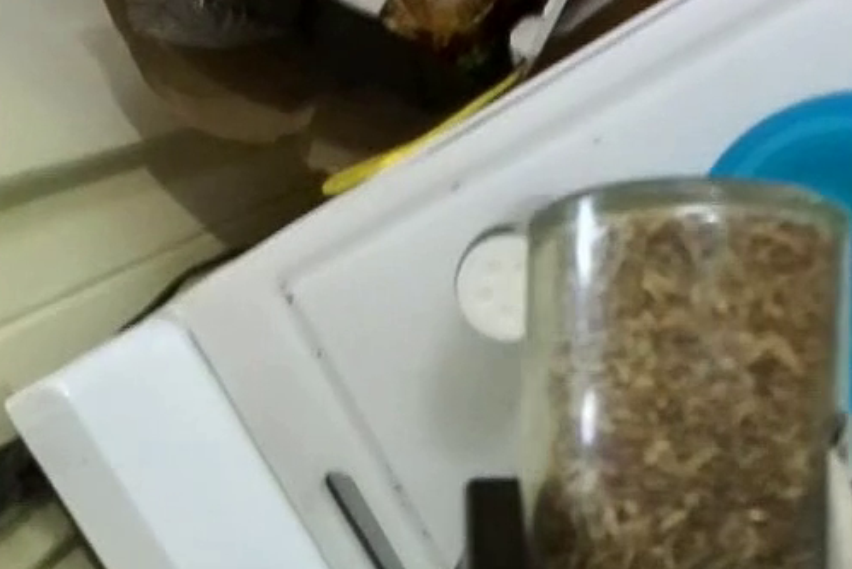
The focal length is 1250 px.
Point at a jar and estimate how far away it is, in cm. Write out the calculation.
Pixel: (685, 330)
Opposite edges: (526, 494), (827, 500)
Size in the image = √((827 - 526)² + (500 - 494)²) = 301 px
True size ≈ 3.8 cm
Depth = focal length × true size / size in the image = 1250 × 3.8 / 301 = 15.8 cm
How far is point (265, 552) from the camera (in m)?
0.60
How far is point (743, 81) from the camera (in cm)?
49.9
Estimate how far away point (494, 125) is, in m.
0.53
